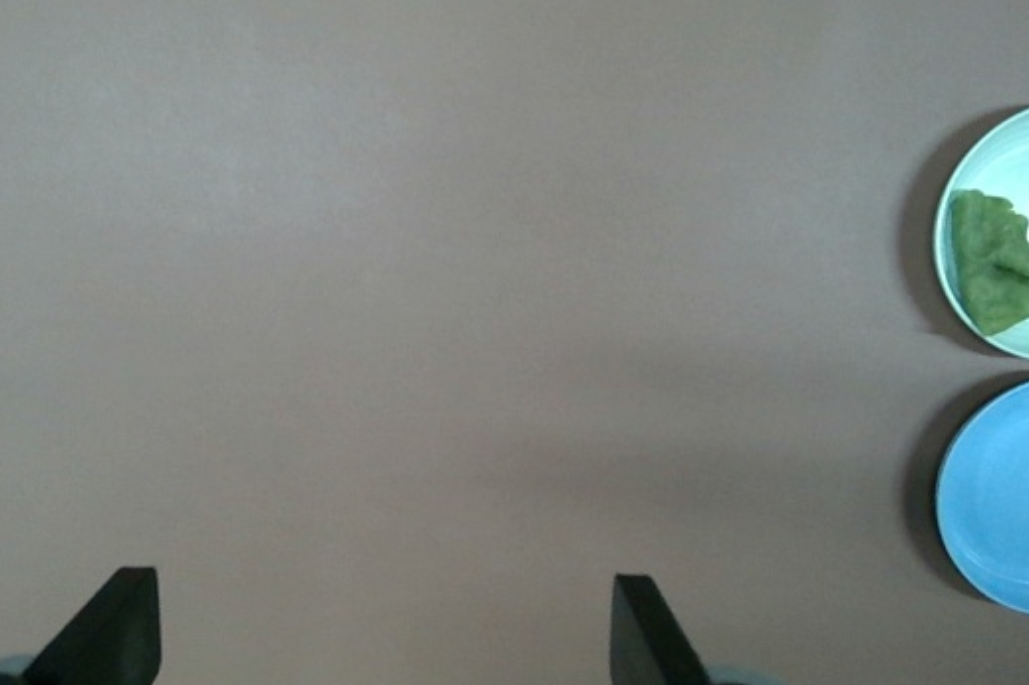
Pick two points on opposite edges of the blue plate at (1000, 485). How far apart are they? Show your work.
True size ≈ 17.0 cm
Opposite edges: (1000, 396), (1000, 602)
Apparent size = 602 − 396 = 206 px
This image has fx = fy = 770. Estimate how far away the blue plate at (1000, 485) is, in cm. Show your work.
Distance from the camera = focal length × true size / apparent size = 770 × 17.0 / 206 = 63.5 cm
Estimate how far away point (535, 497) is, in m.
0.64
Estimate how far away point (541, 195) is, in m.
0.61
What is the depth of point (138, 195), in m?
0.62
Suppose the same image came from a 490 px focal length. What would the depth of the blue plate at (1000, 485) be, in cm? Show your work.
Distance from the camera = focal length × true size / apparent size = 490 × 17.0 / 206 = 40.4 cm
